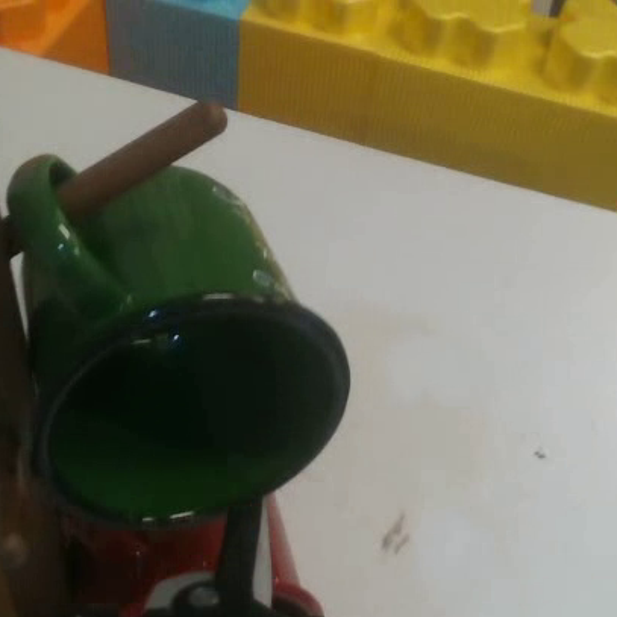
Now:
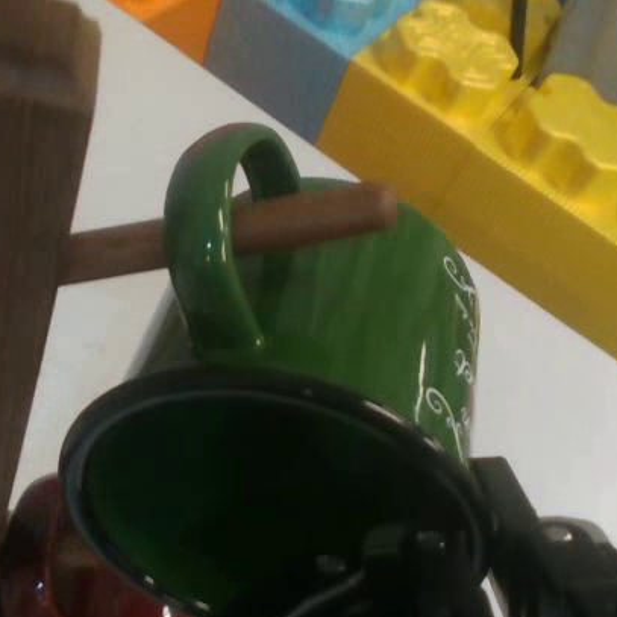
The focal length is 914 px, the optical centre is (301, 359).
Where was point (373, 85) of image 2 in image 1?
[268, 34]
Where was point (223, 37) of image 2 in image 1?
[119, 41]
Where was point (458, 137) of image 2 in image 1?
[360, 52]
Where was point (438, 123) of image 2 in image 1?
[337, 46]
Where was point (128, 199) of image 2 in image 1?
hidden
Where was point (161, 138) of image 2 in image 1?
[89, 149]
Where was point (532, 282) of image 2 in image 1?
[475, 159]
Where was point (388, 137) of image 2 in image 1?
[299, 76]
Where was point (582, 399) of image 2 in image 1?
[533, 240]
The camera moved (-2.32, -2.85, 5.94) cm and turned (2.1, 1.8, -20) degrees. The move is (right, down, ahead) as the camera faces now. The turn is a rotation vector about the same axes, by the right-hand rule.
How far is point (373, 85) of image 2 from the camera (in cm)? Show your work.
Same point in image 1: (268, 34)
Lens distortion: small
Without the rotation = (268, 34) rotated by (-2.1, -1.8, 20) degrees = (346, 74)
Parallax in x = 346 - 373 = -27 px
Pixels from centre = 346 - 301 = 45 px
Depth = (focal length × move right - pixels from centre × move ahead) / parallax = (914 × (-2.32) - 45 × 5.94) / (-27) = (-2120.48 - 267.3) / (-27) = -2387.78 / (-27) = 88.4 cm
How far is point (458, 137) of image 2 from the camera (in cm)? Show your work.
Same point in image 1: (360, 52)
Lens distortion: small
Without the rotation = (360, 52) rotated by (-2.1, -1.8, 20) degrees = (426, 122)
Parallax in x = 426 - 458 = -32 px
Pixels from centre = 426 - 301 = 125 px
Depth = (focal length × move right - pixels from centre × move ahead) / parallax = (914 × (-2.32) - 125 × 5.94) / (-32) = (-2120.48 - 742.5) / (-32) = -2862.98 / (-32) = 89.5 cm
